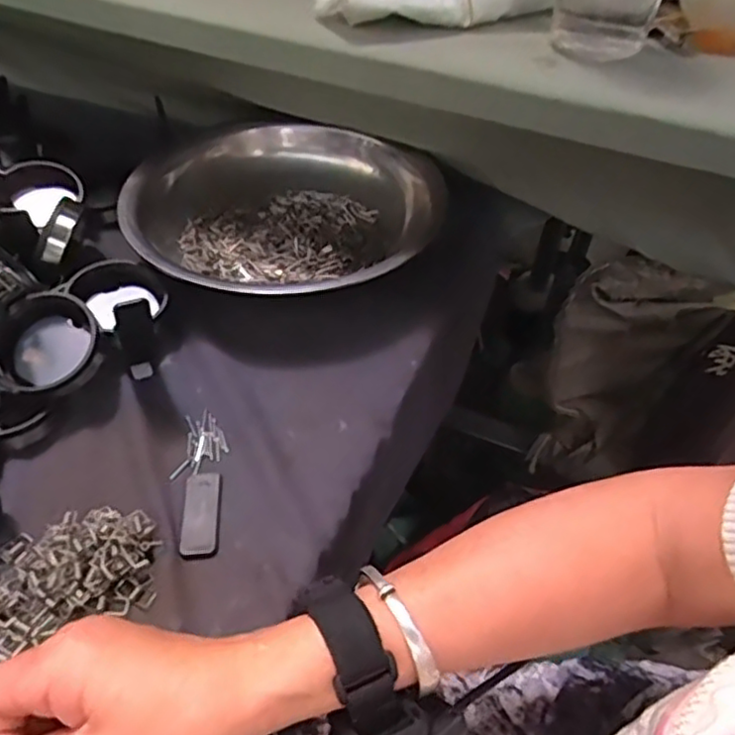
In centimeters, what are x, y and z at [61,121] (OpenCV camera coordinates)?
(-32.2, -25.9, 70.3)

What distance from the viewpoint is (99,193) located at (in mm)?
626

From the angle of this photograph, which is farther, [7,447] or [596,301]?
[596,301]

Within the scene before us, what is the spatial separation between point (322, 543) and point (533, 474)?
478 mm

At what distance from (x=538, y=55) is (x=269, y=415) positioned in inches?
11.72

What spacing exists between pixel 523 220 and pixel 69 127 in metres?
0.480

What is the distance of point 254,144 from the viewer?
58.6cm

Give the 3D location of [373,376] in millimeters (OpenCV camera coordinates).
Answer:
(5, 7, 481)

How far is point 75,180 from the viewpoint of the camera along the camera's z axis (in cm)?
58.2

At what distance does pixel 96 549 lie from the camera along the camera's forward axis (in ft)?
1.204

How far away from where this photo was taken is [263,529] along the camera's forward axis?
39.4 cm

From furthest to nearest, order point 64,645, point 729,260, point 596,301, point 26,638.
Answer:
point 596,301 → point 729,260 → point 26,638 → point 64,645

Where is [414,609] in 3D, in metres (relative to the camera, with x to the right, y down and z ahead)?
(0.021, 0.107, 0.288)

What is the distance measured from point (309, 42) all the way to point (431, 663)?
1.277 feet

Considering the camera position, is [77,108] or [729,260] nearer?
[729,260]

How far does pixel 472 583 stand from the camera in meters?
0.293

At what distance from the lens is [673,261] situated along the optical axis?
0.600 meters

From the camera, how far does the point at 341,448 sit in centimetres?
43.9

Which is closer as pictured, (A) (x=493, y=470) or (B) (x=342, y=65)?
(B) (x=342, y=65)

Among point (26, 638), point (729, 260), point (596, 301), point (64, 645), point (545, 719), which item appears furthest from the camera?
point (596, 301)

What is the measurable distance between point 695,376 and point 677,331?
0.078 m

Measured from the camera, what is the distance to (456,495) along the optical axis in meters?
0.854

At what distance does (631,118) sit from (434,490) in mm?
574
